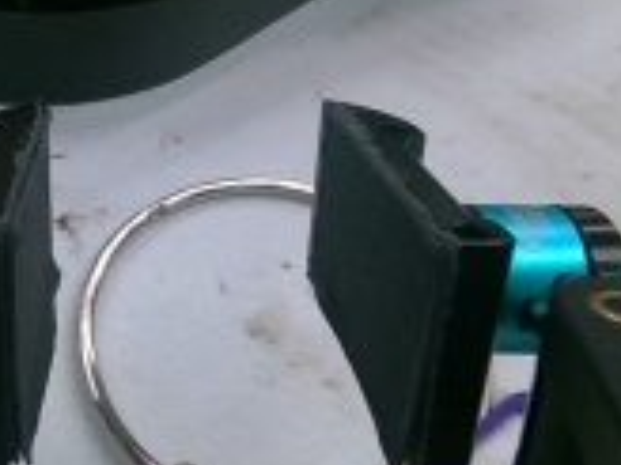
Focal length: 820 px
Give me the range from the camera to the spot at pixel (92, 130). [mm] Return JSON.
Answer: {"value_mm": 208}
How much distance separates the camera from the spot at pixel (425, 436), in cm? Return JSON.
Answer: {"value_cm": 9.0}
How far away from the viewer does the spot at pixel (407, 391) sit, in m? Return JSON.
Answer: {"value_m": 0.091}
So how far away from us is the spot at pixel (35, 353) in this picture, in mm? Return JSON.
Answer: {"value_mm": 87}
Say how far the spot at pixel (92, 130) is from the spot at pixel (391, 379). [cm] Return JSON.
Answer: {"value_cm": 13.7}
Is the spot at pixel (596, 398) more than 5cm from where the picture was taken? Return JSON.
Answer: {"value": true}
